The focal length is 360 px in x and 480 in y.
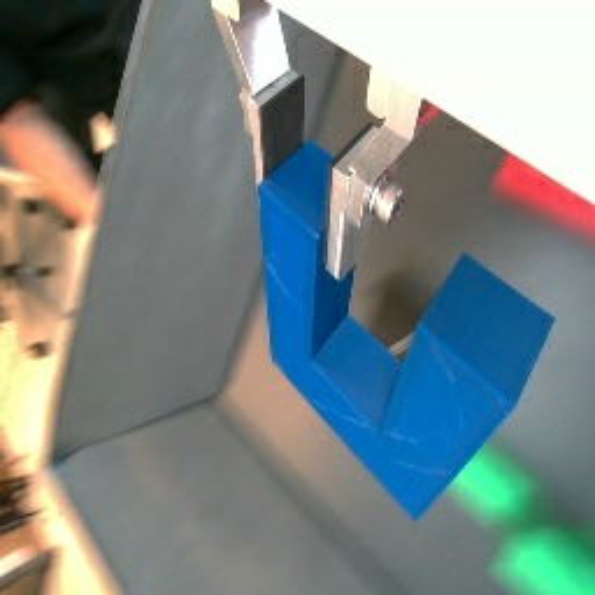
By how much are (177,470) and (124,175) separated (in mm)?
292

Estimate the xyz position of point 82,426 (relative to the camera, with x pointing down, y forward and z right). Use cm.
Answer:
(13.4, 49.5, -28.7)

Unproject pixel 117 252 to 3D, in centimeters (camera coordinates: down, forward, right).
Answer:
(-4.2, 44.6, -21.5)

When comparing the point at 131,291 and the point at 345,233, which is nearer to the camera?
the point at 345,233

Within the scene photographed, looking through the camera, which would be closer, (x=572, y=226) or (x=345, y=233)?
(x=345, y=233)

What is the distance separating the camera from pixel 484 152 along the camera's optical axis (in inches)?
14.41

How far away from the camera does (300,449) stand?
46.8 centimetres

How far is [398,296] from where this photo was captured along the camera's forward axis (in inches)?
16.06

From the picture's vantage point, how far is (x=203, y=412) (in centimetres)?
52.4

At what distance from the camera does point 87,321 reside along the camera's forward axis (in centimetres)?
46.1

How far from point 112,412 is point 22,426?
5.547ft

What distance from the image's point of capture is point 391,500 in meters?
0.414

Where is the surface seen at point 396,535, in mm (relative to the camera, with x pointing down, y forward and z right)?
(205, 411, 120)

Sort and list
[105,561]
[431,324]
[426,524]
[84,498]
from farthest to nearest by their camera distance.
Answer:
[84,498] → [105,561] → [426,524] → [431,324]

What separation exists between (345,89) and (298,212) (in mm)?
348

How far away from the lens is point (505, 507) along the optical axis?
0.319 metres

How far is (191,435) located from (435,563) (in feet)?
1.073

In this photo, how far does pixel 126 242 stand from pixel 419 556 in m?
0.439

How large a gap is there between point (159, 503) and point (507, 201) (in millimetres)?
483

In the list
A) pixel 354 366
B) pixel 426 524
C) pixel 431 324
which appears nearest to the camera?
pixel 431 324

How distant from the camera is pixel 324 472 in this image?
1.488 ft

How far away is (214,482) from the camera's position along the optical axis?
0.477m
